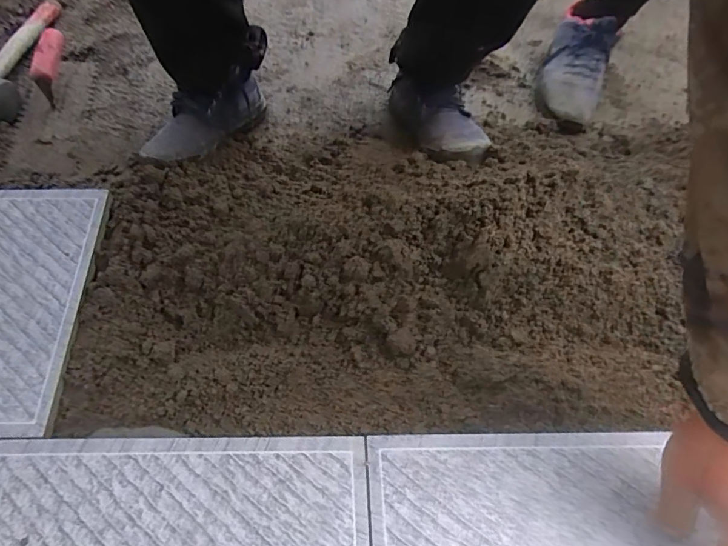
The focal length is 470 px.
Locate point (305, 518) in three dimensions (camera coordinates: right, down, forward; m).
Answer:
(-0.051, 0.212, 0.391)

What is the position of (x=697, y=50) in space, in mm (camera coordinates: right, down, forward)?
(170, -114, 262)

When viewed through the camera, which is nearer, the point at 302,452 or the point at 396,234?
the point at 302,452

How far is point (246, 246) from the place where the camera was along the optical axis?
545 mm

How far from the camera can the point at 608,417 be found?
0.473 m

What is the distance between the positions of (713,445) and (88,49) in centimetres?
108.0

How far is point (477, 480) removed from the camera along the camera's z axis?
0.419 m

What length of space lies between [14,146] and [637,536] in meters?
0.949

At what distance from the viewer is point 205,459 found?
0.411m

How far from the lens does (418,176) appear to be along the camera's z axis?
667 mm

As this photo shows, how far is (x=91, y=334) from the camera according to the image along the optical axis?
47.0cm

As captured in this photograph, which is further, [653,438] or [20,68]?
[20,68]

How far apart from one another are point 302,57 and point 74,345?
70.2 cm

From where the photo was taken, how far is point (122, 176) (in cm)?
72.2

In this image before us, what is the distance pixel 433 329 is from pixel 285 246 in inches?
7.57

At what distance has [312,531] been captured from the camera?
0.387 meters

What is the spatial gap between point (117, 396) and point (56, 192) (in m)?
0.279

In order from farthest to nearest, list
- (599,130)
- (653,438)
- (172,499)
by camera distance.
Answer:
1. (599,130)
2. (653,438)
3. (172,499)

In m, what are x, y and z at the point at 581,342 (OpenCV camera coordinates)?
(0.236, 0.078, 0.534)

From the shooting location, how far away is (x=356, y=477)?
0.414 metres

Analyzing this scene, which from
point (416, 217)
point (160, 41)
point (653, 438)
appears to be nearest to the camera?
point (653, 438)

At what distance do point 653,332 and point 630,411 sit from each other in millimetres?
115
